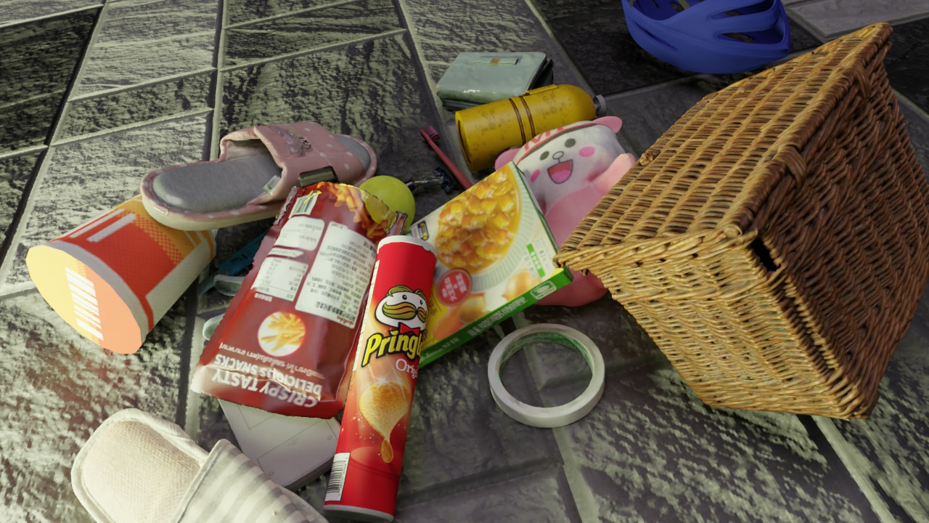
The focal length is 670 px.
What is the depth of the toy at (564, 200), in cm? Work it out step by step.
Edges: (553, 128), (604, 295)
Real size ≈ 16.6 cm
Size in the image = √((604 - 553)² + (295 - 128)²) = 175 px
Distance = focal length · real size / size in the image = 670 · 16.6 / 175 = 63.6 cm
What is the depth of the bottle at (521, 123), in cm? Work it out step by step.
Edges: (459, 143), (604, 101)
Real size ≈ 17.0 cm
Size in the image = √((604 - 459)² + (143 - 101)²) = 151 px
Distance = focal length · real size / size in the image = 670 · 17.0 / 151 = 75.4 cm
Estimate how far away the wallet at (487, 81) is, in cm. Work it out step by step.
Edges: (436, 89), (551, 61)
Real size ≈ 15.0 cm
Size in the image = √((551 - 436)² + (89 - 61)²) = 118 px
Distance = focal length · real size / size in the image = 670 · 15.0 / 118 = 85.2 cm
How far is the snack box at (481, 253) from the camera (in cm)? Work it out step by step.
Edges: (419, 365), (572, 277)
Real size ≈ 15.4 cm
Size in the image = √((572 - 419)² + (365 - 277)²) = 177 px
Distance = focal length · real size / size in the image = 670 · 15.4 / 177 = 58.3 cm
